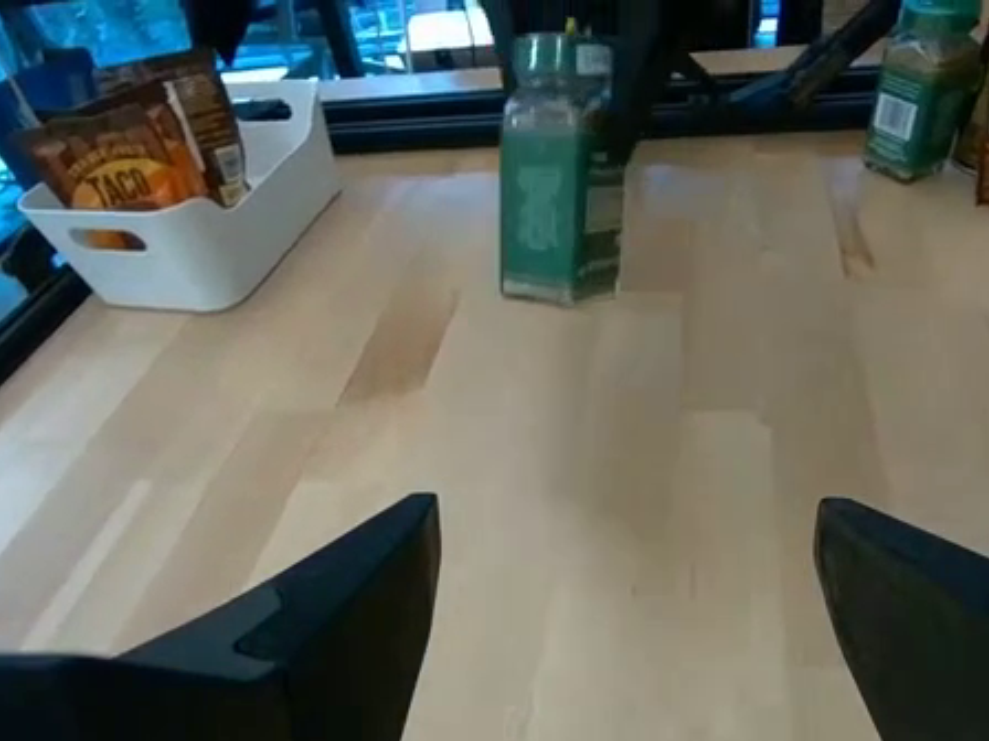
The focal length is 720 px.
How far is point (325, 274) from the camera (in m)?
0.497
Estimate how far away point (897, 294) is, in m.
0.403
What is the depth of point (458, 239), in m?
0.506
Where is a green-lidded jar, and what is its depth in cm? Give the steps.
Location: (928, 80)
Edge pixels: (879, 79), (972, 97)
Span in the image = √((972 − 879)² + (97 − 79)²) = 95 px
Actual span ≈ 5.8 cm
Distance = focal length × actual span / span in the image = 720 × 5.8 / 95 = 44.0 cm
